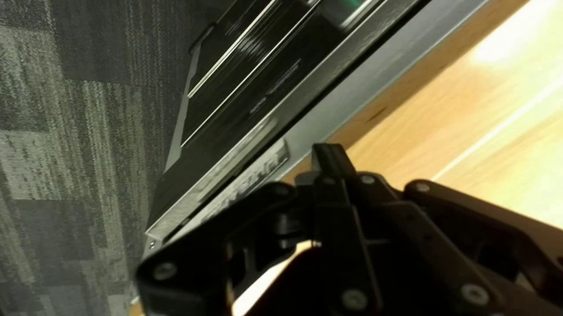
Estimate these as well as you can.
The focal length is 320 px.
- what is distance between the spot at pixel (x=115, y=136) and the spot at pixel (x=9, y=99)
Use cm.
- 29.4 cm
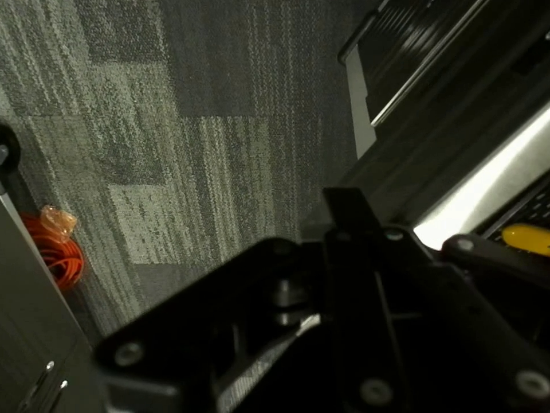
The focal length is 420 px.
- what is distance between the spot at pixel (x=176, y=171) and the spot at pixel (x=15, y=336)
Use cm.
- 57.3 cm
